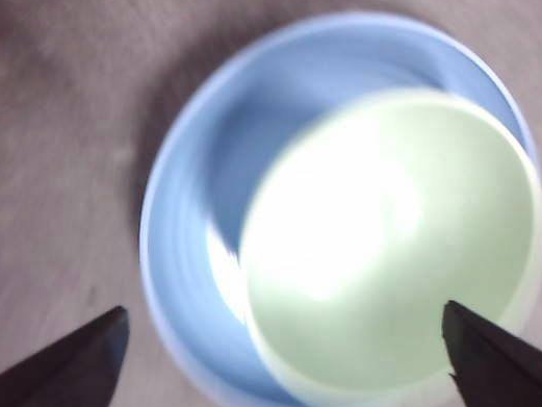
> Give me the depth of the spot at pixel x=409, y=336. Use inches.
9.0
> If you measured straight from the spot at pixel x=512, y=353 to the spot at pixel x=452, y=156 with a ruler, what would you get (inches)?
5.6
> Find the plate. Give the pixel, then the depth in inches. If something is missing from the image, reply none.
x=191, y=255, 8.6 in
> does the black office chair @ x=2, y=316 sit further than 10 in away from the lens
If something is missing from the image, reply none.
none
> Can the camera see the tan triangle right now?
no
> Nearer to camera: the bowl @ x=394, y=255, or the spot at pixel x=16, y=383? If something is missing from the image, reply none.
spot at pixel x=16, y=383
